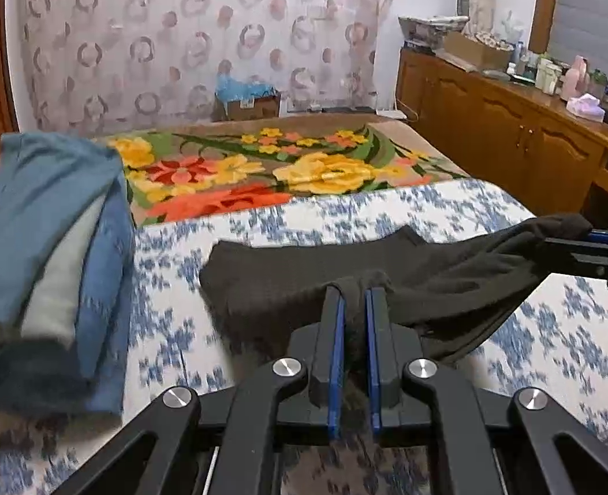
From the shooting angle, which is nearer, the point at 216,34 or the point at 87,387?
the point at 87,387

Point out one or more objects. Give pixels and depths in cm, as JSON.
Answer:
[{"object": "blue-flowered sheet", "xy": [567, 344], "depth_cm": 26.2}, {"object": "floral blanket", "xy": [260, 165], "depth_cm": 105.7}, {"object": "wooden sideboard", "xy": [527, 136], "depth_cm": 121.8}]

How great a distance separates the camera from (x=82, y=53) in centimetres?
141.2

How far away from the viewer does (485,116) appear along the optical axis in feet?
4.644

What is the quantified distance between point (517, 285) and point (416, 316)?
0.199 ft

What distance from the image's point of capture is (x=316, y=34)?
171.5 cm

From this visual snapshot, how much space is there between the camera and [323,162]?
1.089 metres

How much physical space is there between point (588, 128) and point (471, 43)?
793 mm

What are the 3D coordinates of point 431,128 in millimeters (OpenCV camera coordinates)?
(703, -662, 1828)

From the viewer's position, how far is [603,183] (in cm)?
92.9

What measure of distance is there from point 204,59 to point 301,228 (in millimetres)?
1670

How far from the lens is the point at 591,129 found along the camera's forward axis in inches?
36.56

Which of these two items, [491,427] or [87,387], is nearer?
[491,427]

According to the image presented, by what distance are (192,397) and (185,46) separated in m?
1.941

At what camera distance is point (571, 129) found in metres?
1.005

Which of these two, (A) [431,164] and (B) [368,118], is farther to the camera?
(B) [368,118]

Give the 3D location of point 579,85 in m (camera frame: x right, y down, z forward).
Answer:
(1.184, -0.692, 1.087)

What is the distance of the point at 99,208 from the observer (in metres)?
0.252
